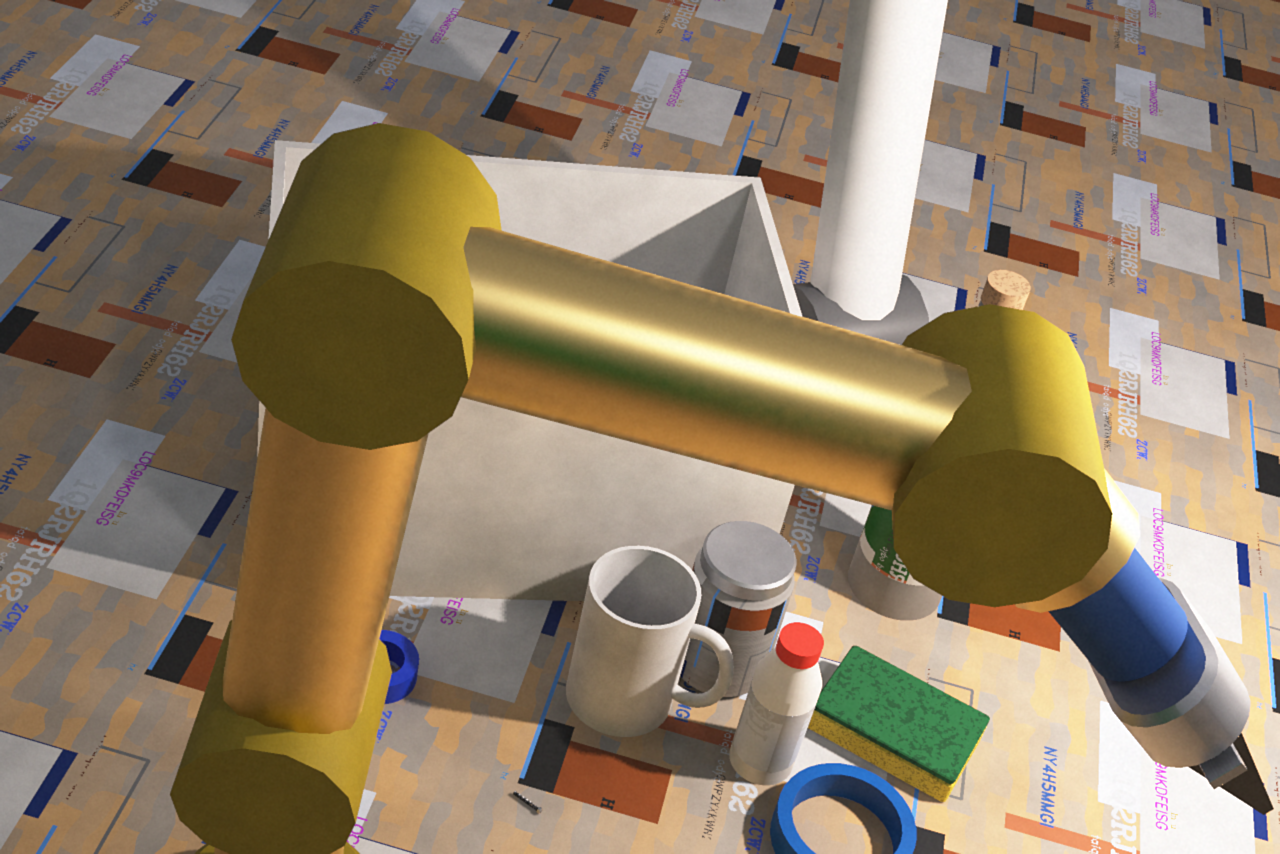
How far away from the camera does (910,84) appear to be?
1.323 m

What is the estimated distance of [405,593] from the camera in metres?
1.293

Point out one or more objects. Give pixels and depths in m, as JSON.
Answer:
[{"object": "jar", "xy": [739, 600], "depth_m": 1.206}, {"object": "sponge", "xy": [898, 722], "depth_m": 1.247}]

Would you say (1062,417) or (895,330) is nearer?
(1062,417)

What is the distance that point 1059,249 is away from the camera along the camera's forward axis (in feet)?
5.931

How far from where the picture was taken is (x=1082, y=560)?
781 millimetres

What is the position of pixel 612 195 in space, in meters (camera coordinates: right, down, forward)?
(-0.022, -0.183, 1.383)

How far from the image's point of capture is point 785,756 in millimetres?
1202

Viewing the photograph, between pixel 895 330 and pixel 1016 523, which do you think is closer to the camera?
pixel 1016 523

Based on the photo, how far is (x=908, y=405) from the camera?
0.764 m

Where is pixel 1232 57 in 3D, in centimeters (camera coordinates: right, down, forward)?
(75.0, -46.8, 221.8)

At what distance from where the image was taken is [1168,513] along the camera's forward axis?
1.517 m

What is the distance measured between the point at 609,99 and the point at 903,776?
906 mm

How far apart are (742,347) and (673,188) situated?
0.656 m

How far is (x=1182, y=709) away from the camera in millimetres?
821

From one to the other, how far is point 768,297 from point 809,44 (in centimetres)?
81.2

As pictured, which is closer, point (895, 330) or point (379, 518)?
point (379, 518)

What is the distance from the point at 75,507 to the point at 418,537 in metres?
0.268
